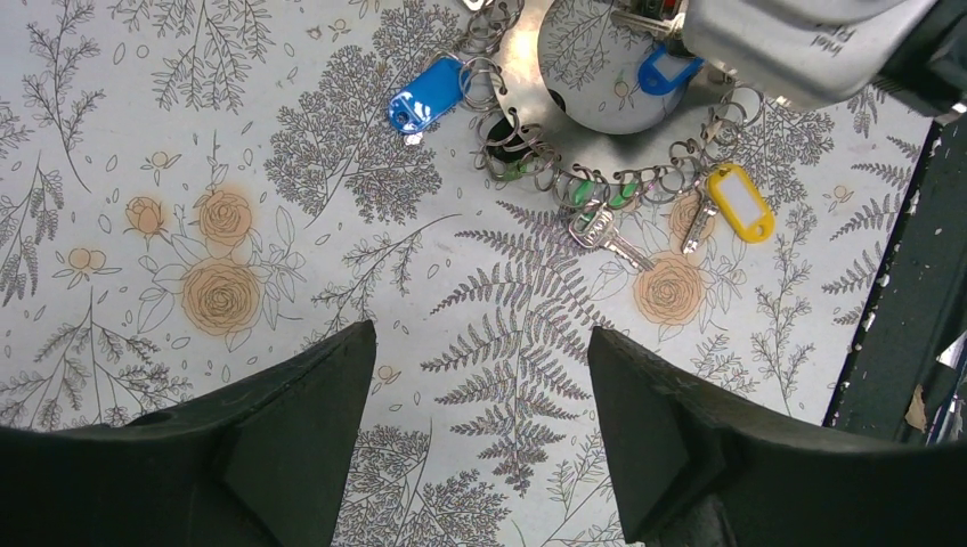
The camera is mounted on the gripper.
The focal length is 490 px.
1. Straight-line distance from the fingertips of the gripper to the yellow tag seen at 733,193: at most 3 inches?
No
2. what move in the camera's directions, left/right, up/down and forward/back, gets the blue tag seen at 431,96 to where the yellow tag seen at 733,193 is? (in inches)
6.5 inches right, then 1.9 inches down, then 0.6 inches forward
